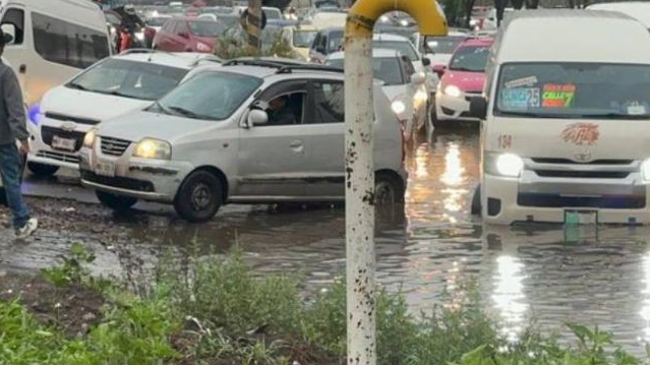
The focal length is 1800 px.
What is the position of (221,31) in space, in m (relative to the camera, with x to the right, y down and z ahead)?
(-2.62, -3.83, 45.56)

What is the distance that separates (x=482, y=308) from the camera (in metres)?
12.0

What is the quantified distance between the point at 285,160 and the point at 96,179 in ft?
6.40

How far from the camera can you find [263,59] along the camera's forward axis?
20.0 meters

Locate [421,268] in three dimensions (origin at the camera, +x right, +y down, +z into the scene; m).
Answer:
(0.80, 0.72, 14.94)

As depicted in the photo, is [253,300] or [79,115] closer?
[253,300]

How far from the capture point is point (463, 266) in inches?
591

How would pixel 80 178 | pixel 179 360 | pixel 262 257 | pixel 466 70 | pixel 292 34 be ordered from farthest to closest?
1. pixel 292 34
2. pixel 466 70
3. pixel 80 178
4. pixel 262 257
5. pixel 179 360

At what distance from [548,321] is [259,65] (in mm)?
7909

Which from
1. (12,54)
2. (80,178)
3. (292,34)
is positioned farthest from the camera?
(292,34)

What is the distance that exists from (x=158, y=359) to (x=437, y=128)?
82.7ft

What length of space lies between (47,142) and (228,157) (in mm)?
3393

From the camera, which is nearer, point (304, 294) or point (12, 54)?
point (304, 294)

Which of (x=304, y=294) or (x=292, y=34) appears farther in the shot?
(x=292, y=34)

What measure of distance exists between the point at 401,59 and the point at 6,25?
7035mm

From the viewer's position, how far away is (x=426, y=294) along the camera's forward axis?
1352 cm

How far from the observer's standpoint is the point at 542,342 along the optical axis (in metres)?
8.39

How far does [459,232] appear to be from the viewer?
680 inches

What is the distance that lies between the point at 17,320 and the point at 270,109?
10555mm

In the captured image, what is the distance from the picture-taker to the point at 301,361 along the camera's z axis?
8742mm

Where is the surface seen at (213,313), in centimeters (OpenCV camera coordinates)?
(-58, 68, 939)

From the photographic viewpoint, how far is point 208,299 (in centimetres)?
944

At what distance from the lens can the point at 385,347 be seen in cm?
864
